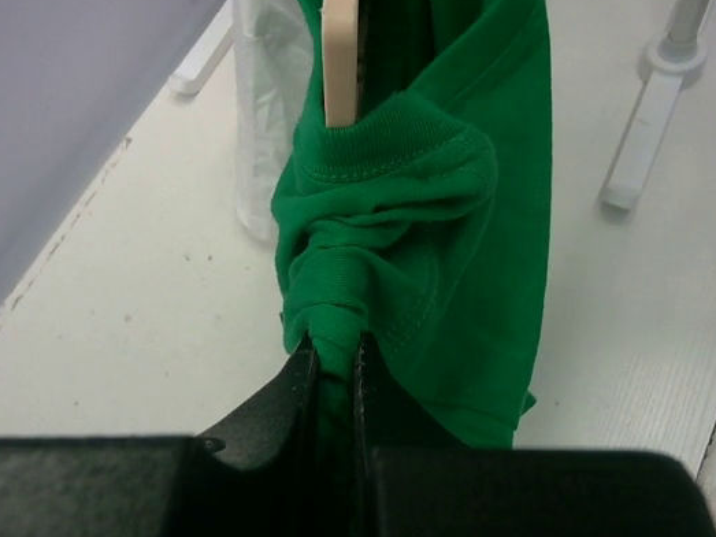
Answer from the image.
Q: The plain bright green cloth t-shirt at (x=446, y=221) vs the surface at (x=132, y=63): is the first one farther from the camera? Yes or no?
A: no
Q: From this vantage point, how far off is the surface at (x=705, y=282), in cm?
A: 46.0 centimeters
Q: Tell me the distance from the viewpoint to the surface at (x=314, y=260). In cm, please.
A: 13.5 centimeters
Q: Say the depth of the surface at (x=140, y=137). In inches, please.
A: 26.6 inches
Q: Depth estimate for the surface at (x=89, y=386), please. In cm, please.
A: 55.1 centimeters
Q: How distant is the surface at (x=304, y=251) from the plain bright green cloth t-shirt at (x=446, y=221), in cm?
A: 4.1 centimeters
